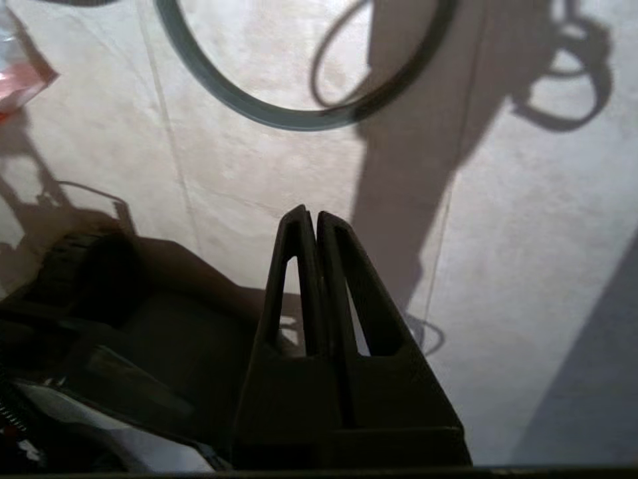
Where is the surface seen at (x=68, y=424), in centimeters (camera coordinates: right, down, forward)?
(-25.4, 18.7, 41.2)

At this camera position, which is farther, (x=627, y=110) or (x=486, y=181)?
(x=486, y=181)

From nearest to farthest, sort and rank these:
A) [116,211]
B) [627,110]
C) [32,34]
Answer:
[627,110]
[32,34]
[116,211]

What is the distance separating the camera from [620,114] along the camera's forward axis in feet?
1.231

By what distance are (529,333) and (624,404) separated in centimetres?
18.2

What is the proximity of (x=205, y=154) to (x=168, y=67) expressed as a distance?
0.099 m

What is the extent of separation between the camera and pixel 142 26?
403 millimetres

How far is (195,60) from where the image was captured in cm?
41.5

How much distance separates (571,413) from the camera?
0.634 metres

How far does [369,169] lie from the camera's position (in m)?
0.452

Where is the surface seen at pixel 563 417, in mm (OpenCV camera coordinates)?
(352, 258, 645)

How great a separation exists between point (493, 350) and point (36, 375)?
53.5 centimetres

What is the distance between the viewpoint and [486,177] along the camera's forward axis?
433 millimetres

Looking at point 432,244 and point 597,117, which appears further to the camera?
point 432,244

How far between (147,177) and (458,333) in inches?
17.72

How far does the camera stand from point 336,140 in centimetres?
44.0

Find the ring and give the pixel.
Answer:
(282, 122)

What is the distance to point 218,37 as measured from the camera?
397 millimetres
